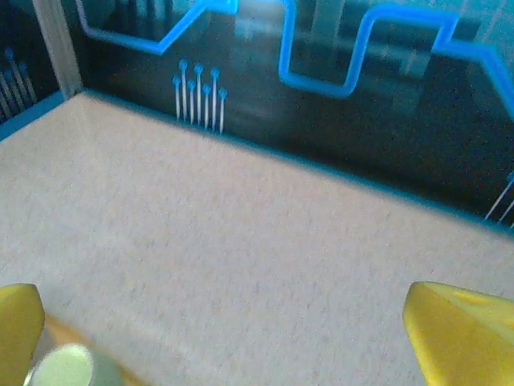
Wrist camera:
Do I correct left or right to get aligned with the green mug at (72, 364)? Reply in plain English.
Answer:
Aligning the TCP with the green mug at (72, 364) requires a shift to the left.
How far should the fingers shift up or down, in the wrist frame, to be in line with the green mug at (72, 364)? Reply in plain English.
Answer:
Viewed through the wrist-mounted camera, the green mug at (72, 364) is displaced vertically from the gripper's boresight by 0.235 m down.
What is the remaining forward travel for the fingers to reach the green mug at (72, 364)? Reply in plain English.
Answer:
The forward distance from the fingertips along the gripper's pointing direction to the green mug at (72, 364) is 0.145 m.
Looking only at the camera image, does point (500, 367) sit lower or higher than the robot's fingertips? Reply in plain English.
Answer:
Point (500, 367) is lower in the camera image.
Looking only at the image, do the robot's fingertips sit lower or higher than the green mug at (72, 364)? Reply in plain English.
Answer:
In the image, the robot's fingertips appear higher than the green mug at (72, 364).
